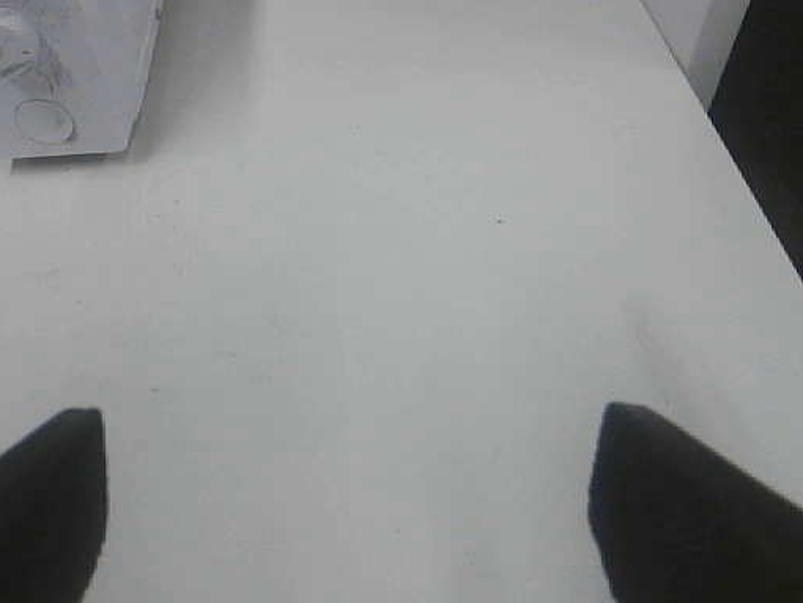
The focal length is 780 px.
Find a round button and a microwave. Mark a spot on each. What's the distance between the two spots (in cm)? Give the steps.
Round button: pixel (43, 118), depth ≈ 50.3 cm
Microwave: pixel (5, 24), depth ≈ 43.7 cm
Difference across the image ≈ 4.1 cm
Depth difference = 50.3 - 43.7 = 6.6 cm
Total distance = sqrt(difference across the image^2 + depth difference^2) = sqrt(4.1^2 + 6.6^2) = 7.8 cm
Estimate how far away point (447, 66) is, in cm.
60.5
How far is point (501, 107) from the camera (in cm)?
56.9
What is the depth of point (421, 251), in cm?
48.1
